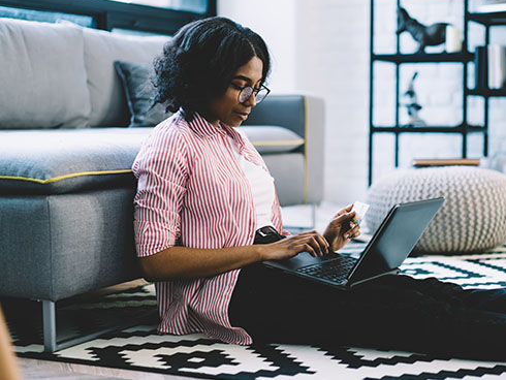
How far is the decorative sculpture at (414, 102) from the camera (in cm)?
433.2
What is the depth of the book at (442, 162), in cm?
344.3
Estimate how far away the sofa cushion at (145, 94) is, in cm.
308.0
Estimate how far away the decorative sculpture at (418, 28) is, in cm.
425.4
